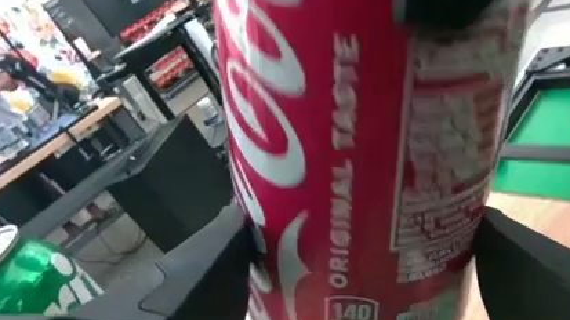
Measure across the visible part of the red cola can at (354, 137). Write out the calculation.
True size ≈ 4.8 cm
Edges: (231, 137), (498, 137)
Size in pixels = 498 - 231 = 267 px
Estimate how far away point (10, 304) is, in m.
0.159
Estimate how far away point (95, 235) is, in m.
2.571
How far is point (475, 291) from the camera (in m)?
0.203
